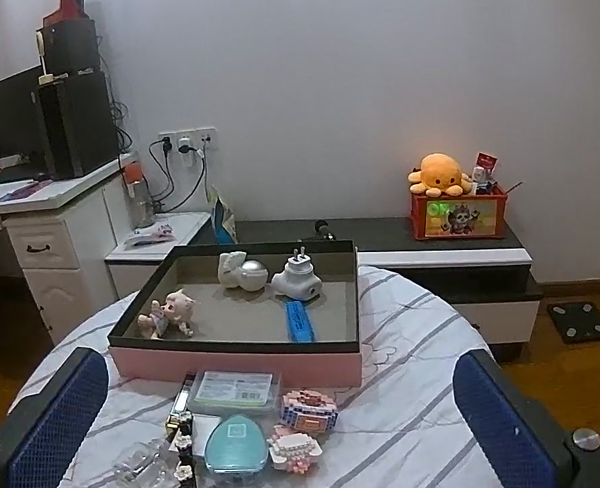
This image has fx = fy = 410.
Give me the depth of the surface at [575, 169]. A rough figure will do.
1.4 m.

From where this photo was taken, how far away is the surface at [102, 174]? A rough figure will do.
1.4 m.

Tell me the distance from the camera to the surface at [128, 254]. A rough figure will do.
1.4 m.

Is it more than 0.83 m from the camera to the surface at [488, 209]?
Yes.

